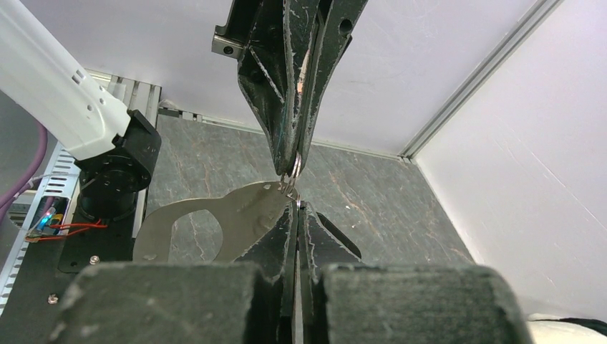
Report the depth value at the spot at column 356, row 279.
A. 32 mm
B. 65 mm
A.
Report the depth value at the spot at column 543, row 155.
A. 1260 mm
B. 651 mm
B.
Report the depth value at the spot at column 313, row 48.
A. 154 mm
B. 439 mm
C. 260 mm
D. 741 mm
A.
